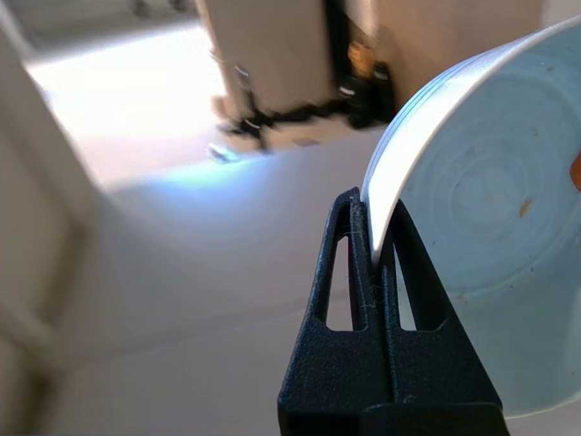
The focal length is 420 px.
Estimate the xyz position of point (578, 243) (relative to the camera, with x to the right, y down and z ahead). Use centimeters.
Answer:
(13.2, 1.2, 17.9)

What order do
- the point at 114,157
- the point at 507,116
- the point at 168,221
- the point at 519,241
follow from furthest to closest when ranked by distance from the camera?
the point at 114,157 → the point at 168,221 → the point at 519,241 → the point at 507,116

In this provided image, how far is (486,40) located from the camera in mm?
829

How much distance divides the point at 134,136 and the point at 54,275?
1639 mm

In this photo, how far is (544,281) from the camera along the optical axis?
0.184 metres

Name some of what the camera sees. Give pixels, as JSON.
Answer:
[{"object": "dish", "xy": [560, 206]}]

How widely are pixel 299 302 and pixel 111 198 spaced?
39.9 cm

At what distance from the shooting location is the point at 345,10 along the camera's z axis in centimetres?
183.2

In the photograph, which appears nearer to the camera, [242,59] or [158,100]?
[242,59]

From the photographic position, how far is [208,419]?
385 mm

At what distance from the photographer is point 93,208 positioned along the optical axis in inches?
27.15

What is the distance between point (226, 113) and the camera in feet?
7.234

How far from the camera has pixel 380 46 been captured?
4.865 feet

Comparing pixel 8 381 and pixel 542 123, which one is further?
pixel 8 381

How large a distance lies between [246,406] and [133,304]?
0.665 feet

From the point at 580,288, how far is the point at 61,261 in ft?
2.115

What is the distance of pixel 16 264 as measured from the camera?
0.539 meters

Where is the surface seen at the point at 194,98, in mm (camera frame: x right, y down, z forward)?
(-527, -660, 2387)
